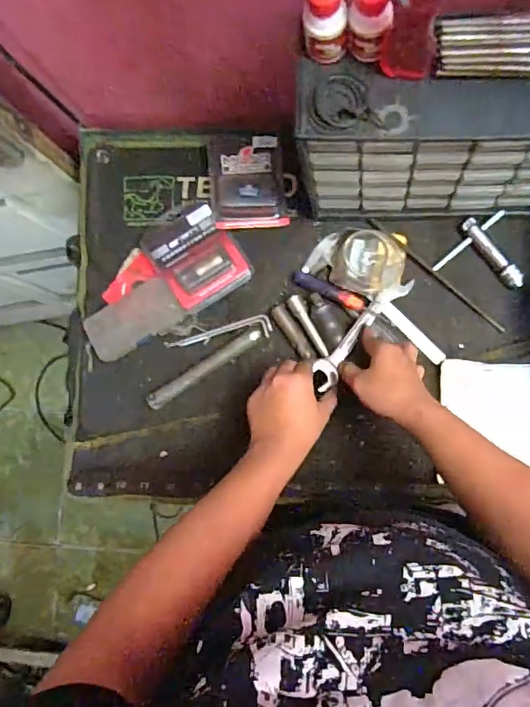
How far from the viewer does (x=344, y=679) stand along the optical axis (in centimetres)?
26.1

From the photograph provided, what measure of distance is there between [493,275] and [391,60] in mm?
302

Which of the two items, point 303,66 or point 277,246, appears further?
point 277,246

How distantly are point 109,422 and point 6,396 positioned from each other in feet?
3.455

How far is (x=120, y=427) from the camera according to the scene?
706 mm

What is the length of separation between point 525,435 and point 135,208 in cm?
61.8

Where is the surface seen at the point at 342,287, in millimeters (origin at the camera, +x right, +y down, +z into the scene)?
(106, -86, 669)

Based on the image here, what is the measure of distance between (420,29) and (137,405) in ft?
1.783

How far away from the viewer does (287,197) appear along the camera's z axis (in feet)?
2.333

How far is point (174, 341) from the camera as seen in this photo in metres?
0.717

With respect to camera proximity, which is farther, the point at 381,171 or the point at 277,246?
the point at 277,246

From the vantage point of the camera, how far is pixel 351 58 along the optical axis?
0.497m

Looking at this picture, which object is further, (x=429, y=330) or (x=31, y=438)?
(x=31, y=438)

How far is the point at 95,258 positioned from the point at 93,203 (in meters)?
0.080

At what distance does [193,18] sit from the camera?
2.048ft

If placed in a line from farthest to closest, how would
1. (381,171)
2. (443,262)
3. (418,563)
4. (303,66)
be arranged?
(443,262), (381,171), (303,66), (418,563)

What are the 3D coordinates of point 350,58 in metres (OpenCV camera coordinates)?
(0.084, -0.280, 0.497)

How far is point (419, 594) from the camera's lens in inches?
12.08

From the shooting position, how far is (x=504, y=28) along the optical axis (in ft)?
1.481

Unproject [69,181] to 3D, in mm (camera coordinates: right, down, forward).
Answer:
(-281, -248, 785)

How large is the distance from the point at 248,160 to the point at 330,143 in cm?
21.4

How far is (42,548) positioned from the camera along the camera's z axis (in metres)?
1.492

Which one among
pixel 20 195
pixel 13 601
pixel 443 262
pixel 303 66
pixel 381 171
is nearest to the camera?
pixel 303 66
